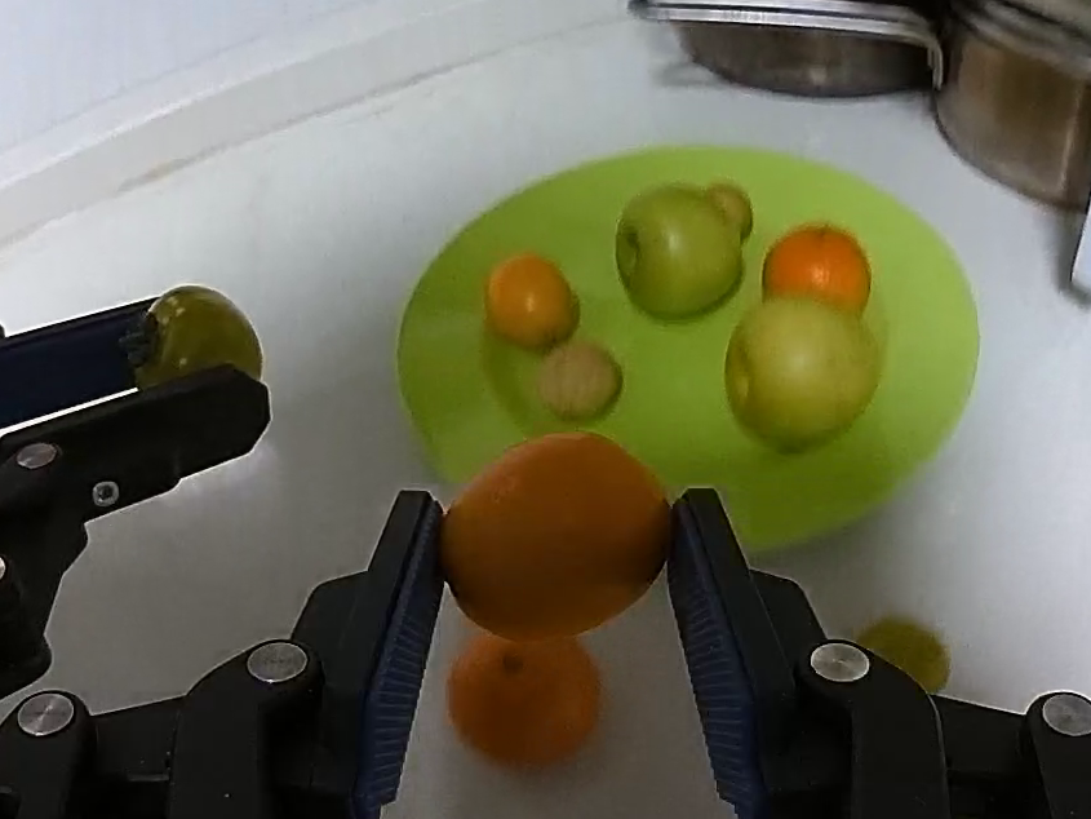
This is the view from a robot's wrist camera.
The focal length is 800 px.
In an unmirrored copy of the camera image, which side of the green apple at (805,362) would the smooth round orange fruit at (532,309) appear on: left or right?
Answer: Left.
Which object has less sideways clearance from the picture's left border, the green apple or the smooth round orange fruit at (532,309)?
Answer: The smooth round orange fruit.
